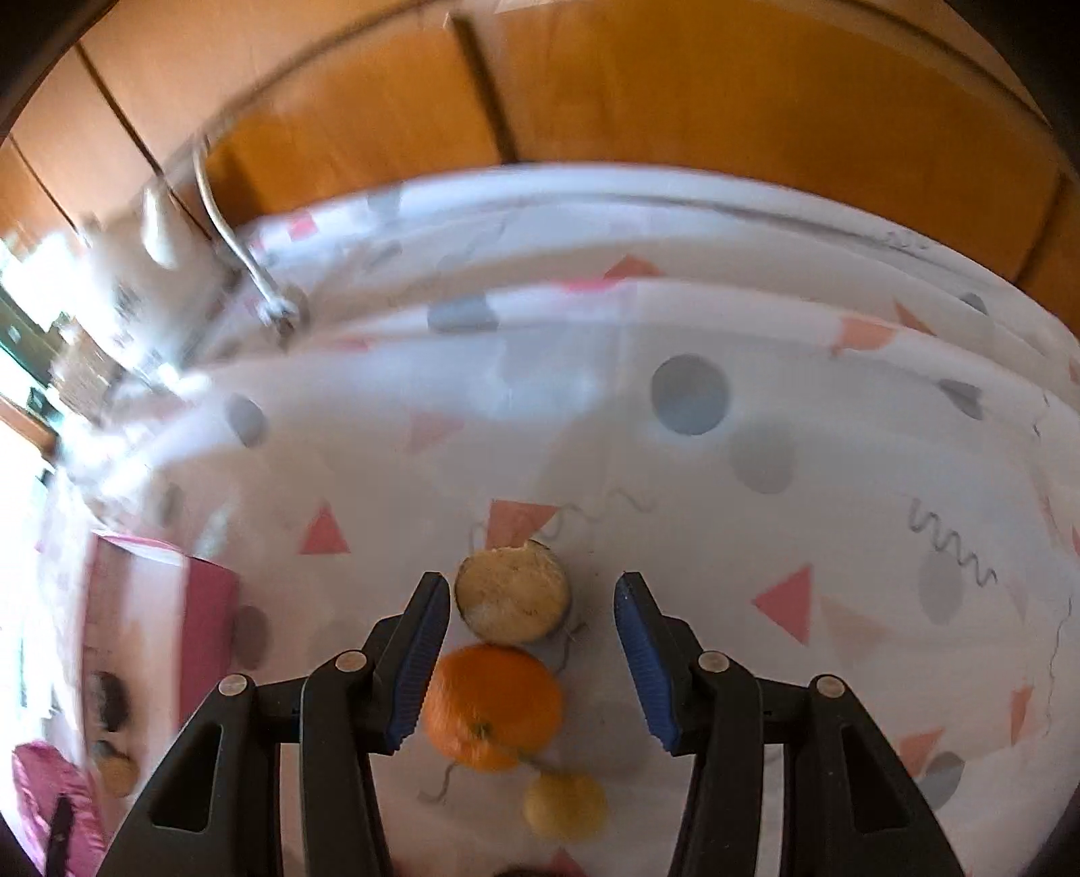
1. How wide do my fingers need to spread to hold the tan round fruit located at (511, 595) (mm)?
34 mm
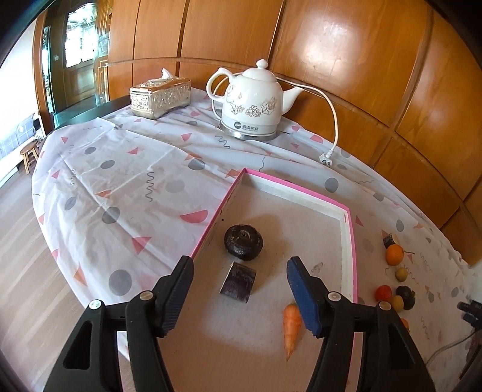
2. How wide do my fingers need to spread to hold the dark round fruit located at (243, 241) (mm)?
45 mm
